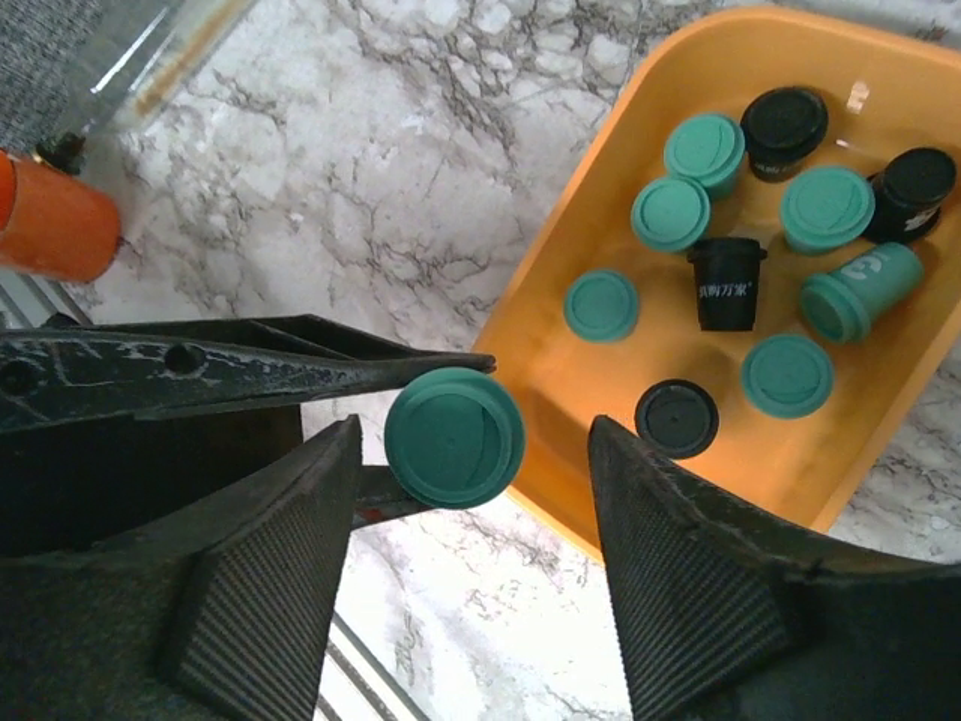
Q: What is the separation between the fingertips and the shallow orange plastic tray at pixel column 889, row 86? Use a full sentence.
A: The distance separating the shallow orange plastic tray from the fingertips is 9.6 in.
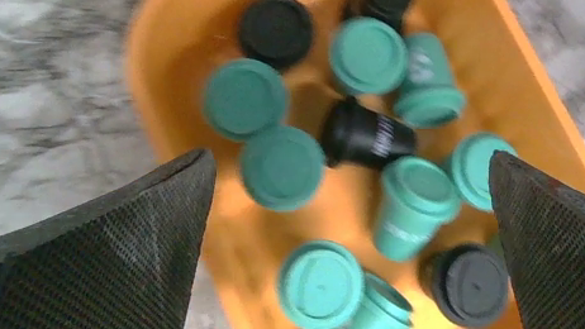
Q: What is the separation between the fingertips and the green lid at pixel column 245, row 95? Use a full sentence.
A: The distance separating the green lid at pixel column 245, row 95 from the fingertips is 3.1 in.
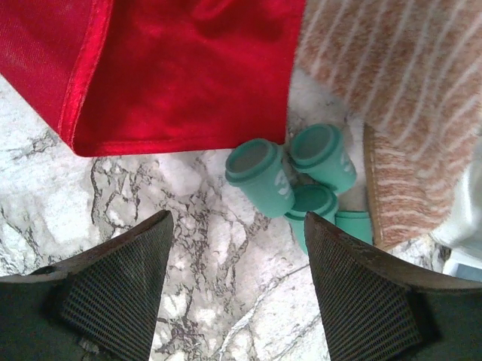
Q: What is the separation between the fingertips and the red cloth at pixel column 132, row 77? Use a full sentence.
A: The distance separating the red cloth from the fingertips is 3.5 in.
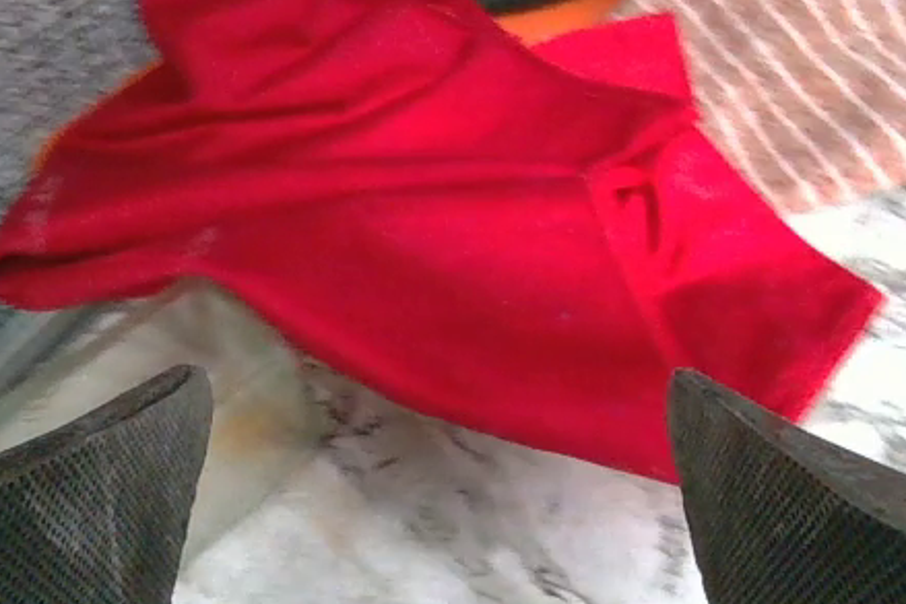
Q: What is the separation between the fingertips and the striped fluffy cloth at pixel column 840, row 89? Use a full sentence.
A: The distance separating the striped fluffy cloth at pixel column 840, row 89 from the fingertips is 10.4 in.
